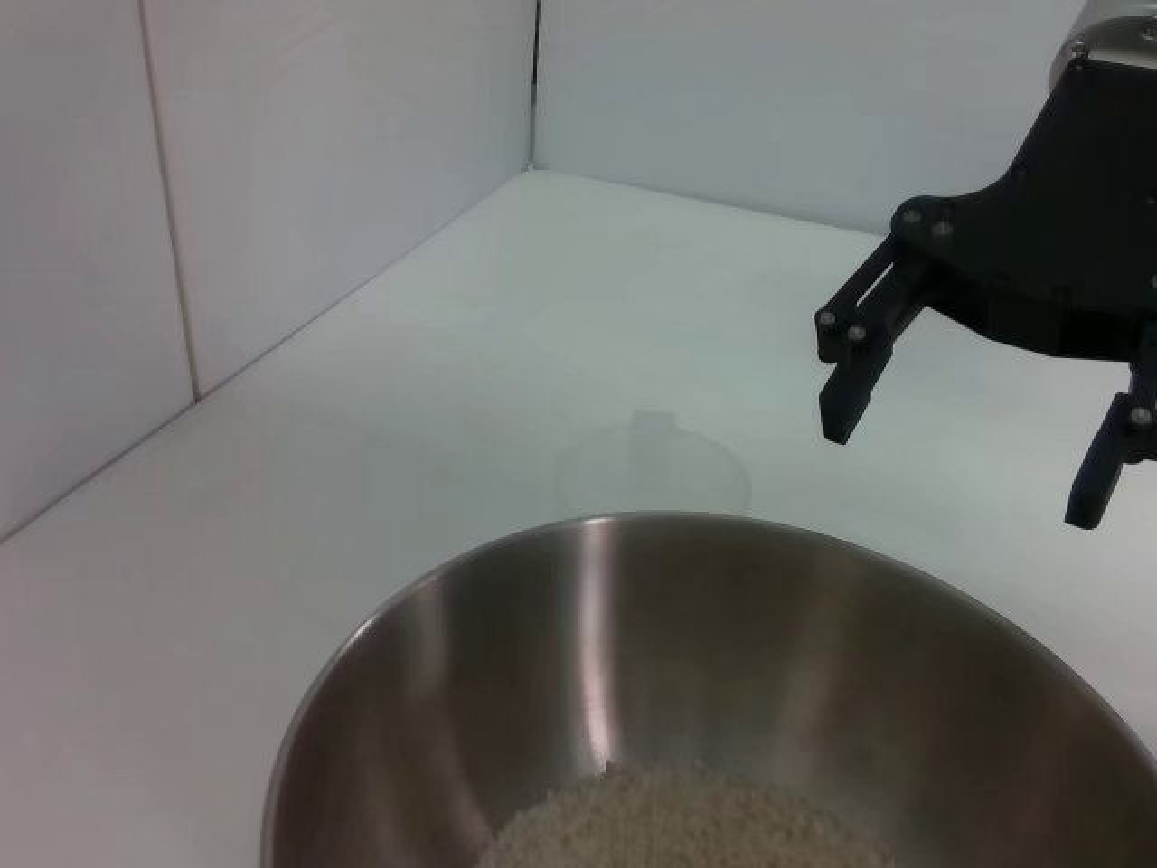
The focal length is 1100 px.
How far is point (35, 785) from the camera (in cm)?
36.3
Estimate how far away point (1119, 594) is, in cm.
46.7
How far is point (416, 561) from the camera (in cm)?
46.2
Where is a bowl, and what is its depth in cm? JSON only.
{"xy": [724, 617], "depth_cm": 36.5}
